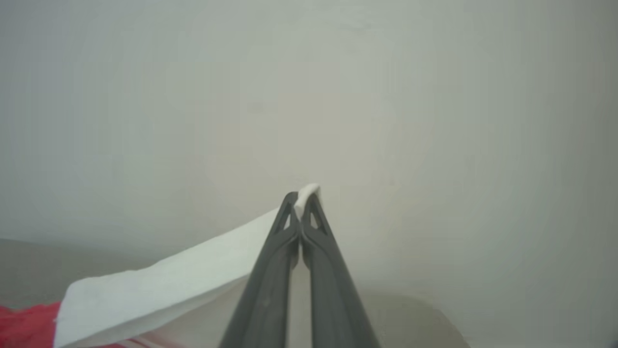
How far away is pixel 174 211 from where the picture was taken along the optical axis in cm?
57.0

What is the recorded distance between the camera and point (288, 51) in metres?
0.469

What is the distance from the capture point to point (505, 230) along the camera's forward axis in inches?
22.87

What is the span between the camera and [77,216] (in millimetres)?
573

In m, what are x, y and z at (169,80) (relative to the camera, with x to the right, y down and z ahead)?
(-0.294, -0.229, 0.487)

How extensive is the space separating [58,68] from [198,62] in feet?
1.035

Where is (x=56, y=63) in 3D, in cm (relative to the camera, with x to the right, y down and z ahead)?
(-54.7, -27.2, 47.5)

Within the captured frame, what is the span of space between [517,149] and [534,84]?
0.460ft

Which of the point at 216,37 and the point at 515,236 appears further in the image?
the point at 515,236

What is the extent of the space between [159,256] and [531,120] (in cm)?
93.7

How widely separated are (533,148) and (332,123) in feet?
1.500

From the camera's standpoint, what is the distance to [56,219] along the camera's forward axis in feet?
1.889

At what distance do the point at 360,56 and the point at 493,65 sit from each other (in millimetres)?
261

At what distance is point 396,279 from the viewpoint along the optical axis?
62.2cm

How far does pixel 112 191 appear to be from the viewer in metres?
0.555

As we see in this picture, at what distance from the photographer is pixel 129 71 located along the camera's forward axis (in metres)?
0.481

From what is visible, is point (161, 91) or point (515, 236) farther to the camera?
point (515, 236)

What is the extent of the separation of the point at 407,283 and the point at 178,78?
73.7cm

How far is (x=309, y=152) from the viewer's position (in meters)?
0.529

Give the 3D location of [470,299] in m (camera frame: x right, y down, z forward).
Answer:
(0.449, 0.307, 0.642)
